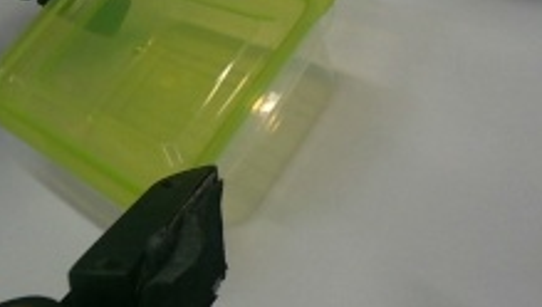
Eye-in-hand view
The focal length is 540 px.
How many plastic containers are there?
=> There is one plastic container.
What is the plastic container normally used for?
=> Storing food.
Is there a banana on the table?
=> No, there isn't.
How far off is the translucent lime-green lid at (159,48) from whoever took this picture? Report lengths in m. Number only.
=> 0.242
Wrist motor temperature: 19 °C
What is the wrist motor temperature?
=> The wrist motor temperature is 19 °C.
